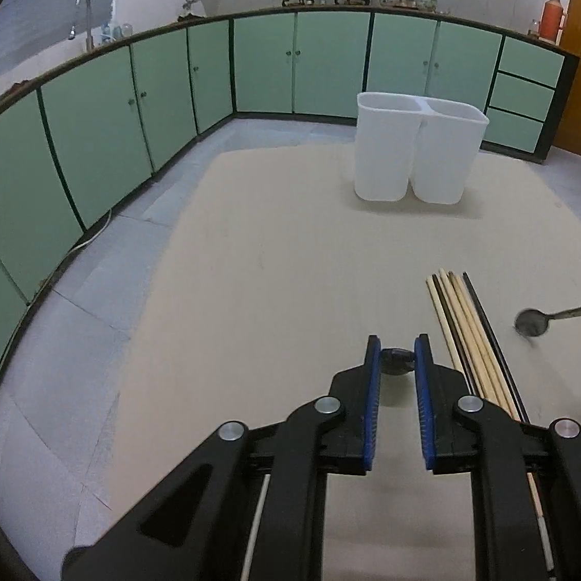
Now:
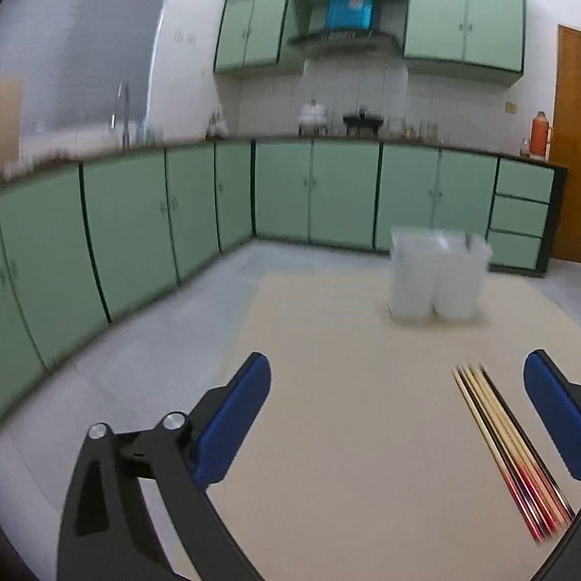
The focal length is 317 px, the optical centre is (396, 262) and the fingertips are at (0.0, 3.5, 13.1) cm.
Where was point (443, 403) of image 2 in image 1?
[407, 305]
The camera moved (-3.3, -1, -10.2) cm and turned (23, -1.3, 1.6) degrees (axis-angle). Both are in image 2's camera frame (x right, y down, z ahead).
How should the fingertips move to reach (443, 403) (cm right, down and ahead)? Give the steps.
Same point in image 1: (407, 305)
Lens distortion: too large to triangulate
Depth by eye ≈ 32.9 cm
Right of the camera ≈ 5.3 cm
Down from the camera ≈ 15.8 cm
From the fingertips = (right, down, depth) − fingertips = (5.3, 15.8, 32.9) − (0.0, 3.5, 13.1) = (5.3, 12.3, 19.8) cm
If I closed now, would that point be between the fingertips? no
